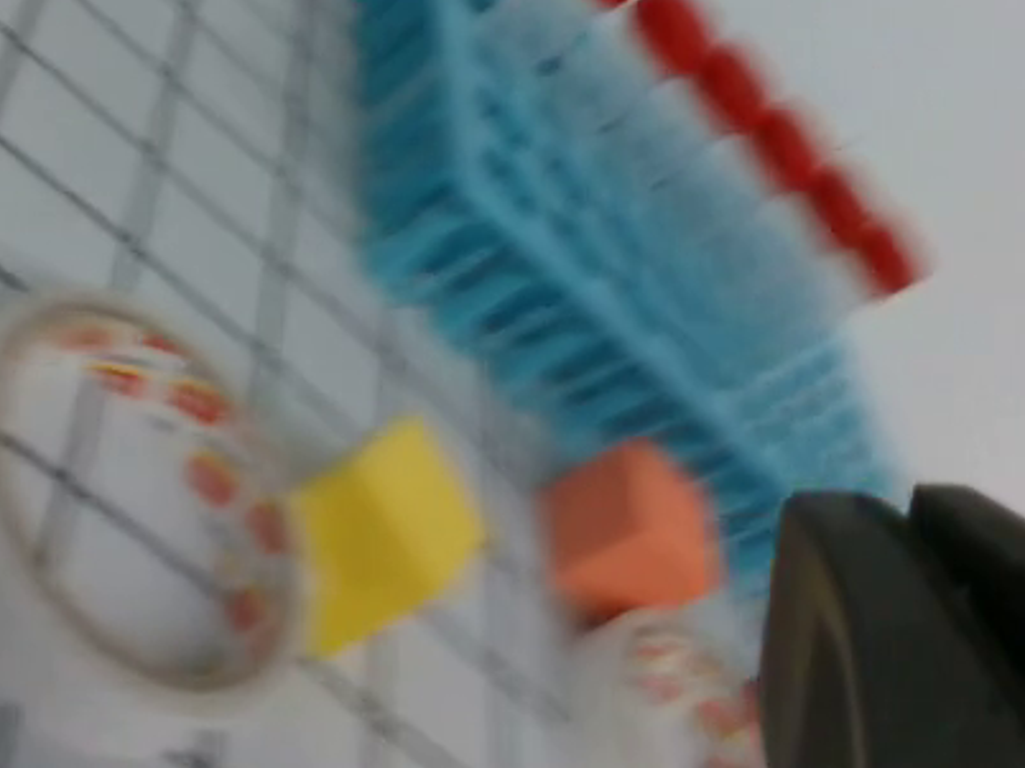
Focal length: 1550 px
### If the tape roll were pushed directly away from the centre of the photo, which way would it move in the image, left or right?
left

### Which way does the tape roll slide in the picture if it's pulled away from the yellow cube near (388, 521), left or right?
left

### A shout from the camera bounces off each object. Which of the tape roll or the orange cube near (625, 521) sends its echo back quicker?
the tape roll

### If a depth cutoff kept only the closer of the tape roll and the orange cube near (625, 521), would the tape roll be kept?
yes

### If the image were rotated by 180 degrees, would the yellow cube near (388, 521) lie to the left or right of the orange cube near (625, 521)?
right

